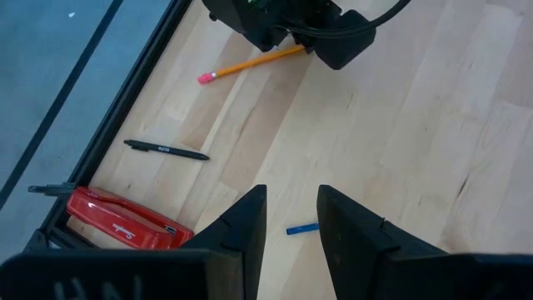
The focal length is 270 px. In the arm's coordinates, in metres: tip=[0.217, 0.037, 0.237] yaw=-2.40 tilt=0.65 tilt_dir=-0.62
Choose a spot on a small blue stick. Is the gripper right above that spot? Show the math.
Small blue stick: pixel (310, 227)
Where the gripper would land: (309, 221)
Error right in the image ≈ 0.000 m
Error up in the image ≈ -0.008 m
Image right, in the arm's axes = (cos(yaw), sin(yaw)) = (cos(-2.40), sin(-2.40)) = (-0.737, -0.675)
Image up, in the arm's axes = (-sin(yaw), cos(yaw)) = (0.675, -0.737)
Move = error right * image right + error up * image up = 0.000 * (-0.737, -0.675) + (-0.008) * (0.675, -0.737) = (-0.005, 0.006) m
New position = tip + move = (0.217, 0.037) + (-0.005, 0.006) = (0.212, 0.043) m
Distance to move = sqrt((-0.005)^2 + 0.006^2) = 0.008 m
Lined up (within 0.02 m)? 0.008 < 0.02, so yes
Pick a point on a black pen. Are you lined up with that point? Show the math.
Black pen: pixel (137, 145)
Where the gripper would land: (309, 221)
Error right in the image ≈ -0.258 m
Error up in the image ≈ 0.115 m
Image right, in the arm's axes = (cos(yaw), sin(yaw)) = (cos(-2.40), sin(-2.40)) = (-0.737, -0.675)
Image up, in the arm's axes = (-sin(yaw), cos(yaw)) = (0.675, -0.737)
Move = error right * image right + error up * image up = -0.258 * (-0.737, -0.675) + 0.115 * (0.675, -0.737) = (0.268, 0.089) m
New position = tip + move = (0.217, 0.037) + (0.268, 0.089) = (0.485, 0.126) m
Distance to move = sqrt(0.268^2 + 0.089^2) = 0.282 m
Lined up (within 0.02 m)? 0.282 >= 0.02, so no
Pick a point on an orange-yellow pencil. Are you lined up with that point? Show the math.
Orange-yellow pencil: pixel (208, 77)
Where the gripper would land: (309, 221)
Error right in the image ≈ -0.147 m
Error up in the image ≈ 0.219 m
Image right, in the arm's axes = (cos(yaw), sin(yaw)) = (cos(-2.40), sin(-2.40)) = (-0.737, -0.675)
Image up, in the arm's axes = (-sin(yaw), cos(yaw)) = (0.675, -0.737)
Move = error right * image right + error up * image up = -0.147 * (-0.737, -0.675) + 0.219 * (0.675, -0.737) = (0.256, -0.062) m
New position = tip + move = (0.217, 0.037) + (0.256, -0.062) = (0.473, -0.025) m
Distance to move = sqrt(0.256^2 + (-0.062)^2) = 0.263 m
Lined up (within 0.02 m)? 0.263 >= 0.02, so no
